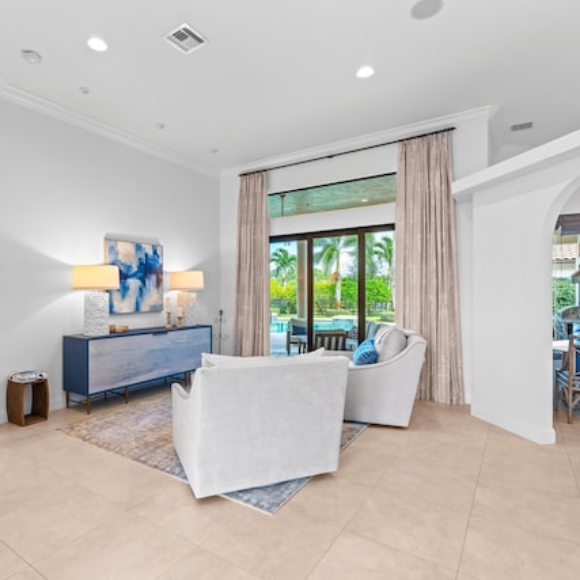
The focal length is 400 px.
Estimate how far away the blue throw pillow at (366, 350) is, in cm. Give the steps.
Edge pixels: (366, 339), (366, 364)
Physical span ≈ 25.1 cm
Apparent span = 364 - 339 = 25 px
Depth = focal length * physical span / apparent span = 400 * 25.1 / 25 = 401.6 cm
